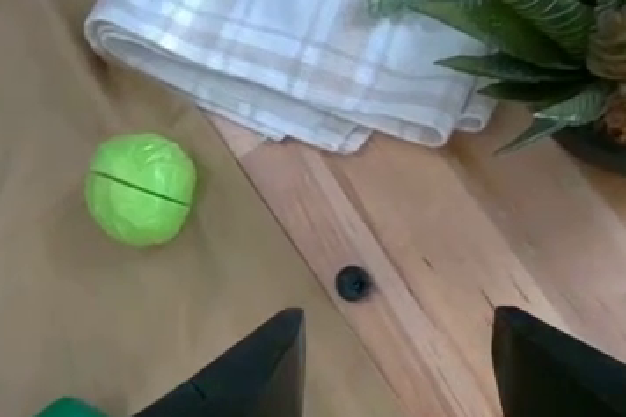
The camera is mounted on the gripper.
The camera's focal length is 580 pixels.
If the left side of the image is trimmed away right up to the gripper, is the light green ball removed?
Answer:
yes
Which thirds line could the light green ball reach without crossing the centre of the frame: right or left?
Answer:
left
